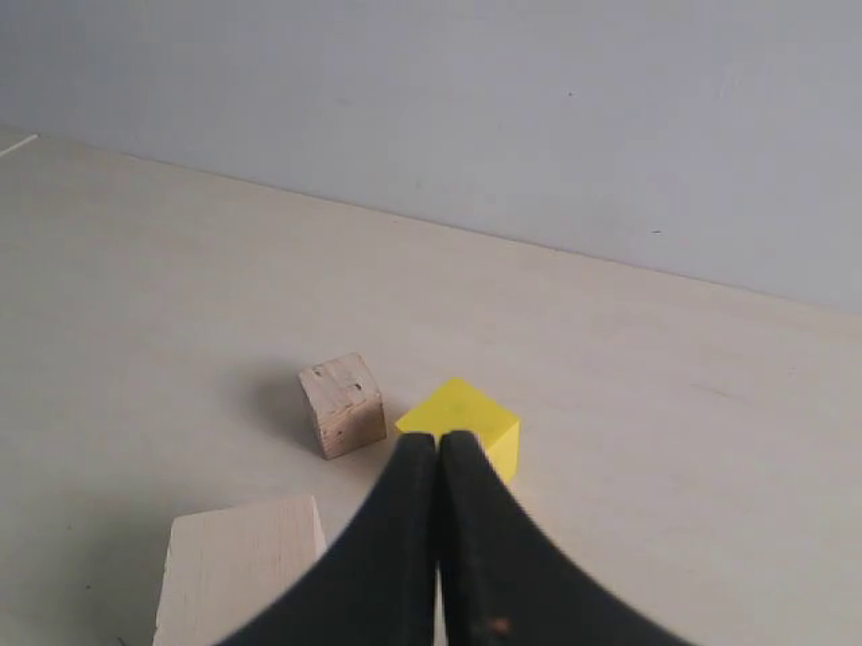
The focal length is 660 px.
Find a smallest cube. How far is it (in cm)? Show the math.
Pixel: (342, 393)
Opposite edges: (330, 361), (360, 446)
Apparent size = sqrt((360 - 330)^2 + (446 - 361)^2) = 90 px
Real size: about 6.8 cm
Depth = focal length * real size / apparent size = 660 * 6.8 / 90 = 49.9 cm
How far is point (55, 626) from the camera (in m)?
0.414
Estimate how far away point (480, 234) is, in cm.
71.5
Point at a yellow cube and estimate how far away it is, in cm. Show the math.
Pixel: (459, 407)
Opposite edges: (423, 402), (517, 446)
Apparent size = sqrt((517 - 423)^2 + (446 - 402)^2) = 104 px
Real size: about 7.0 cm
Depth = focal length * real size / apparent size = 660 * 7.0 / 104 = 44.4 cm
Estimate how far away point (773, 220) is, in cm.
57.3
